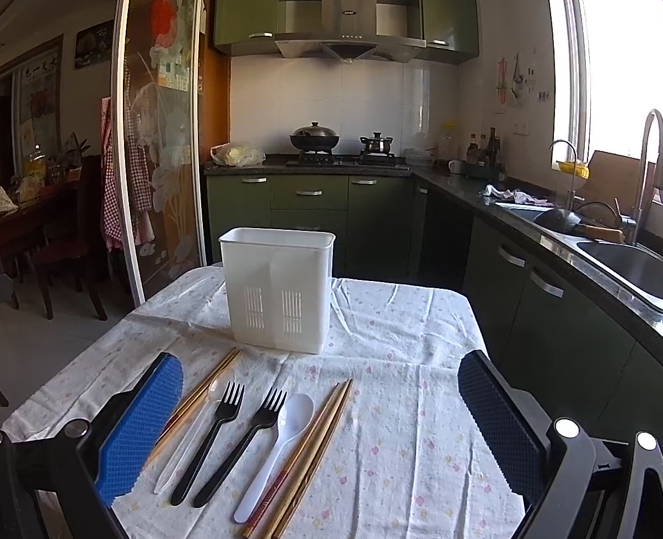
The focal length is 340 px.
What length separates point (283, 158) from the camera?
2.246 meters

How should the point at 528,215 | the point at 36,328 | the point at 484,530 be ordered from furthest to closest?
the point at 36,328 → the point at 528,215 → the point at 484,530

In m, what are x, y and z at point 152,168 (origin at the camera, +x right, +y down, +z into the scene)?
(-0.820, -0.464, 1.363)

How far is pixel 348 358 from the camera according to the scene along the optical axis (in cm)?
44.8

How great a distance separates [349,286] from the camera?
2.199ft

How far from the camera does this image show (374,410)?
367 millimetres

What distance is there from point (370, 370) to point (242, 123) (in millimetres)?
2383

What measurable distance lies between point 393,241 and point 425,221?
0.402 meters

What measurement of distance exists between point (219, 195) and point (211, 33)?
1142 mm

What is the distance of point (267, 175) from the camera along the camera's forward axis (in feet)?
6.427

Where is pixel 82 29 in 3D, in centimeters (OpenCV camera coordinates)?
(-225.6, -221.2, 187.6)

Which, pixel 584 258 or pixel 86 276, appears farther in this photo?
pixel 86 276

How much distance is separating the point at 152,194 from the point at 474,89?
7.024 feet

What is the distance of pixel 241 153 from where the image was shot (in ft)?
6.499

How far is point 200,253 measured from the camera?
2026 millimetres

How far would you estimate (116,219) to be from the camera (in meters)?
1.423

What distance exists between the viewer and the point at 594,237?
754 millimetres

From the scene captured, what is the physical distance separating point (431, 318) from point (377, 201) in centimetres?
155.6

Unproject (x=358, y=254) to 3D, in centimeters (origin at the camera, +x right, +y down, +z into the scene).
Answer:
(17.3, -9.7, 217.9)

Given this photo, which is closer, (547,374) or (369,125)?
(547,374)

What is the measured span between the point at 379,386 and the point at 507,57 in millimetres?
2099

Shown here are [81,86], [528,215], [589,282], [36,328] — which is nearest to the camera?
[589,282]

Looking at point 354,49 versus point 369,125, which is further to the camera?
point 369,125
